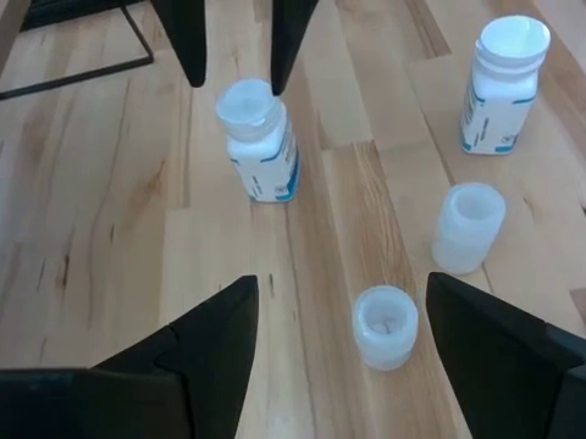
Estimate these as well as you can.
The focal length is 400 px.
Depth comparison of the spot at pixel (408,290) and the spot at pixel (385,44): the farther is the spot at pixel (385,44).
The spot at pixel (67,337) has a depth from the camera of 280 mm.
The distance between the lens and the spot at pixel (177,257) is 296 mm.
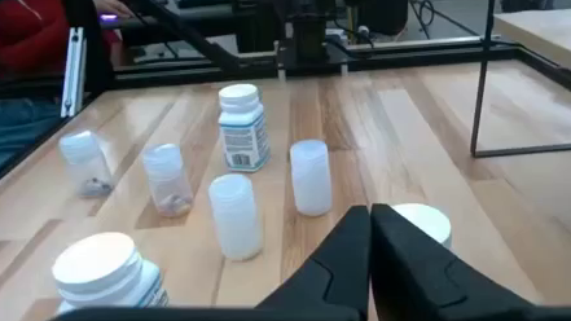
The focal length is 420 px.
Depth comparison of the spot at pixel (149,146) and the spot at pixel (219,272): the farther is the spot at pixel (149,146).
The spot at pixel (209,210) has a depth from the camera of 398 mm.
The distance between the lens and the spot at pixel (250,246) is 329 mm.
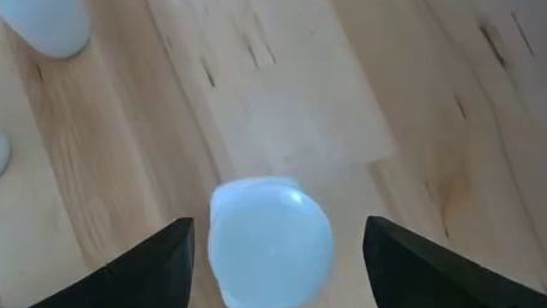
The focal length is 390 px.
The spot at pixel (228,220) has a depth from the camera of 120 mm.
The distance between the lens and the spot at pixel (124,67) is 207 mm.
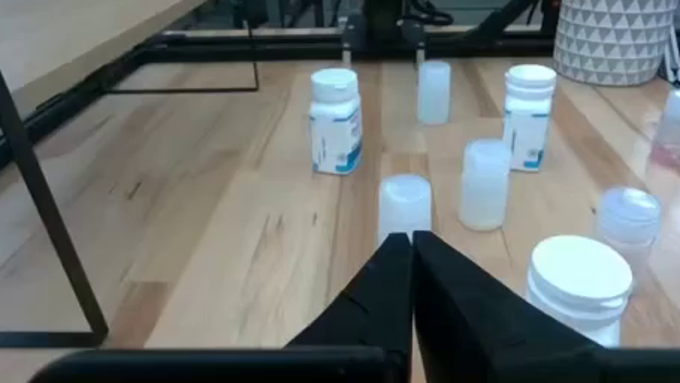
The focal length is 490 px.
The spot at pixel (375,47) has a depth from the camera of 689 mm.
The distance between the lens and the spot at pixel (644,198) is 268 mm.
